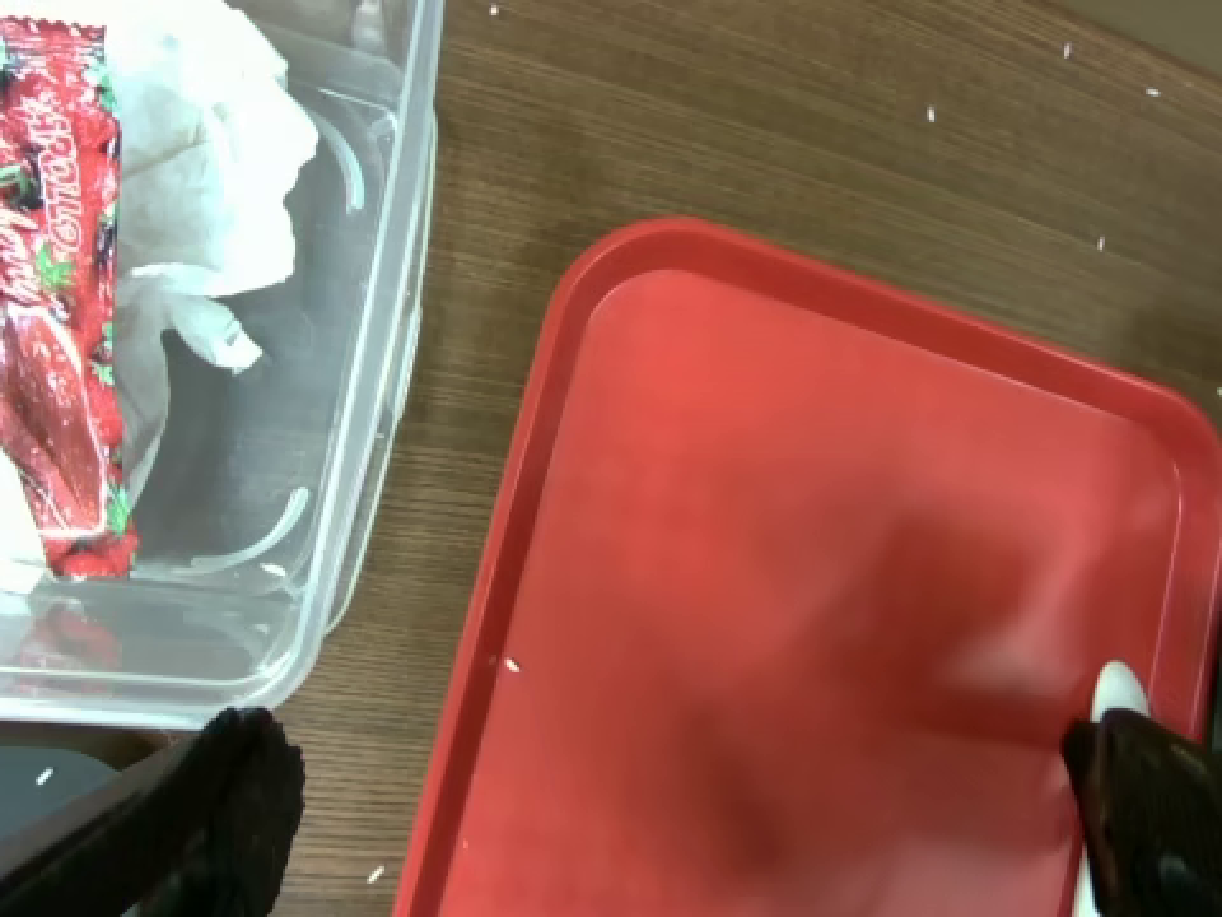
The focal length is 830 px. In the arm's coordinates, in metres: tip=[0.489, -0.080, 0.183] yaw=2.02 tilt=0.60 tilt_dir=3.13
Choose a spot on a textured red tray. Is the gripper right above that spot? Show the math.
Textured red tray: at (859, 513)
Spot straight below the gripper: (525, 600)
Gap right in the picture ≈ 0.123 m
Gap up in the picture ≈ 0.030 m
Picture right, in the arm's axes = (cos(yaw), sin(yaw)) = (cos(2.02), sin(2.02)) = (-0.434, 0.901)
Picture up, in the arm's axes = (-sin(yaw), cos(yaw)) = (-0.901, -0.434)
Move = gap right × picture right + gap up × picture up = 0.123 × (-0.434, 0.901) + 0.030 × (-0.901, -0.434) = (-0.080, 0.098) m
New position = tip + move = (0.489, -0.080) + (-0.080, 0.098) = (0.409, 0.018) m
Distance to move = √((-0.080)² + 0.098²) = 0.127 m
Lined up (within 0.02 m)? 0.127 ≥ 0.02, so no
